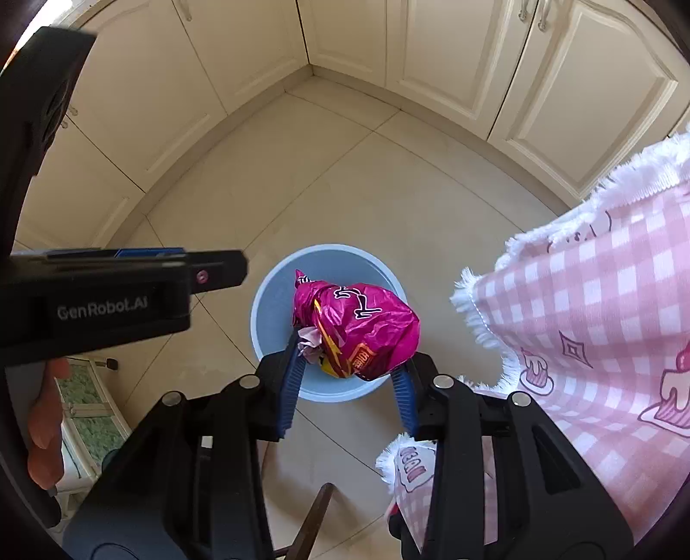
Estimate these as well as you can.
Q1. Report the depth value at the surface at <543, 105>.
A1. That's 0.440 metres.

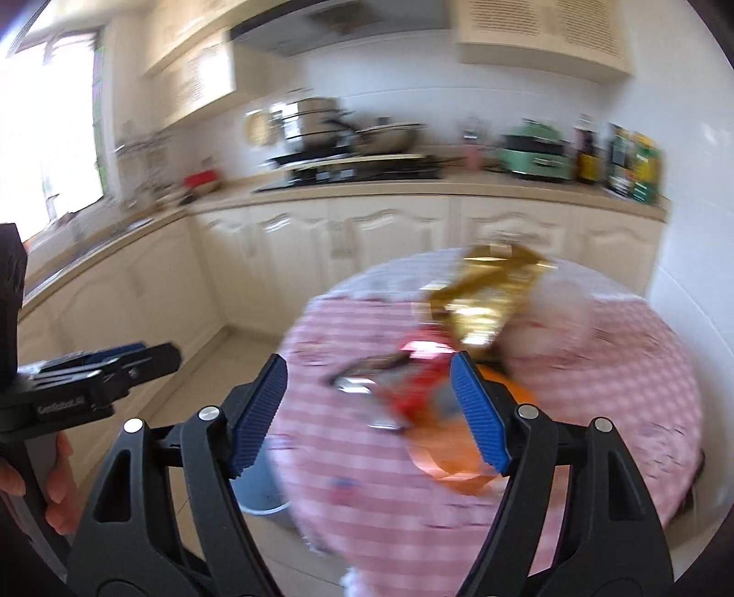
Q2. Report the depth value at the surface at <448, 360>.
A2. That's 0.208 metres.

